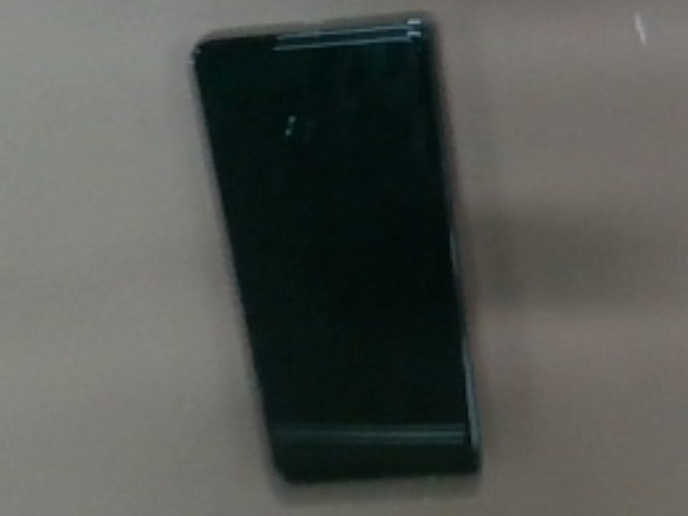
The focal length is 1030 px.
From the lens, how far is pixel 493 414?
1.128 feet

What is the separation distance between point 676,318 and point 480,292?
0.064 meters

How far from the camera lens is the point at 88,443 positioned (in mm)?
372

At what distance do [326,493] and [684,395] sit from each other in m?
0.127

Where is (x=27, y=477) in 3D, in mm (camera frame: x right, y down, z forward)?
(-105, 74, 381)

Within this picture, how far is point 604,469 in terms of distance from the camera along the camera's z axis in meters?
0.345

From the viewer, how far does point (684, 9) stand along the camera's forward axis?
28.1 cm

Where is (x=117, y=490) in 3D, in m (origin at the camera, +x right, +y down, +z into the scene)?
(-0.075, 0.079, 0.378)

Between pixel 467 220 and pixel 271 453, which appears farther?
pixel 271 453

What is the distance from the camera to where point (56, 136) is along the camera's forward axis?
0.329 metres

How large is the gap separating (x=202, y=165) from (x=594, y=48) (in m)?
0.124

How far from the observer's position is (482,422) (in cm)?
34.6

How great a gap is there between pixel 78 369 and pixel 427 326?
118mm

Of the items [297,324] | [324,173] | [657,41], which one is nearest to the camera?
[657,41]

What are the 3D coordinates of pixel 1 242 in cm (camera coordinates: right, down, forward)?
(-10.5, -0.6, 34.6)

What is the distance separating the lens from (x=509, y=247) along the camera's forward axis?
1.049ft

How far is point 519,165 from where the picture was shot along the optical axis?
1.011 feet

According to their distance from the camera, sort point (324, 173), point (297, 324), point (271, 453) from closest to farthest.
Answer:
point (324, 173) → point (297, 324) → point (271, 453)

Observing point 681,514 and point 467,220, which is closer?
point 467,220

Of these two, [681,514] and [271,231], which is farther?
[681,514]

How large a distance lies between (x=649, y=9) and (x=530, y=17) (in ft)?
0.114

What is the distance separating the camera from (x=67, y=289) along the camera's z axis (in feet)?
1.147

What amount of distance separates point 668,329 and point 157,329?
0.165m
